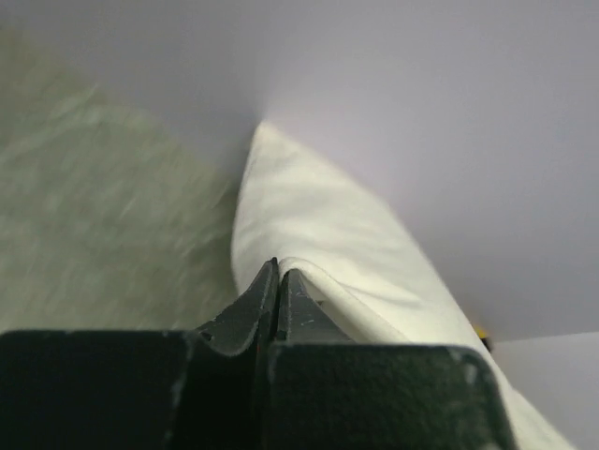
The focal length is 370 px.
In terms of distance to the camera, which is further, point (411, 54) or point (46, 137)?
point (46, 137)

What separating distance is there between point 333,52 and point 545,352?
2.757 feet

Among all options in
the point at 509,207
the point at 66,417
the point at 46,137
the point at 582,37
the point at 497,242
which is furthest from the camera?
the point at 497,242

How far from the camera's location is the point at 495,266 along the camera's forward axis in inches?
26.53

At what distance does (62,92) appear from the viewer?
0.489m

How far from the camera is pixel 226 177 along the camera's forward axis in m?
0.601

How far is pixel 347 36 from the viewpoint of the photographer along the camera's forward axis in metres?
0.389

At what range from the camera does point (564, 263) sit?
2.069ft

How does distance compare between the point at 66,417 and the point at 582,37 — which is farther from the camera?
the point at 582,37

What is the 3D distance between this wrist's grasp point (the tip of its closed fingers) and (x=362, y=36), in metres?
0.332

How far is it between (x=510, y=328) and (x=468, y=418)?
3.225 ft

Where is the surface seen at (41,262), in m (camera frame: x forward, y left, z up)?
(0.406, 0.287, -0.040)

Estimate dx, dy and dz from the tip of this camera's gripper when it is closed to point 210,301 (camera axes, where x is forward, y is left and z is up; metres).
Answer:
(0.380, 0.121, -0.089)

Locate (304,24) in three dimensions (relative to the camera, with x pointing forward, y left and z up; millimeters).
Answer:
(388, -7, 215)

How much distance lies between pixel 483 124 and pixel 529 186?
5.32 inches

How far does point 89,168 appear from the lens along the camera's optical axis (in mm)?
479

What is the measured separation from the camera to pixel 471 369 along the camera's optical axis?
0.105ft

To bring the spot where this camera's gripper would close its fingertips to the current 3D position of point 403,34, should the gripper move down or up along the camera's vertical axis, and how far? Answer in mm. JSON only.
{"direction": "up", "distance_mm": 218}

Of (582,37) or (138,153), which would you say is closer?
(582,37)

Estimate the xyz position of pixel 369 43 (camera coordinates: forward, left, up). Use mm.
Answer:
(392, -77, 197)

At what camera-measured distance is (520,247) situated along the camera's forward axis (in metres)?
0.620

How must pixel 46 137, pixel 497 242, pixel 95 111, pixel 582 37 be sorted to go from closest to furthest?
1. pixel 582 37
2. pixel 46 137
3. pixel 95 111
4. pixel 497 242

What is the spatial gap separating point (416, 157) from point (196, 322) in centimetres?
38.0

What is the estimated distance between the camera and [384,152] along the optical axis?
505mm

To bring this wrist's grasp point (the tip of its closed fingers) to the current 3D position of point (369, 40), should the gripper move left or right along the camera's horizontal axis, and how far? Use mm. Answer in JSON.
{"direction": "right", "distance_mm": 82}

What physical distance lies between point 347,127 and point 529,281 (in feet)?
1.611

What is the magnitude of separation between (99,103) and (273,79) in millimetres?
261
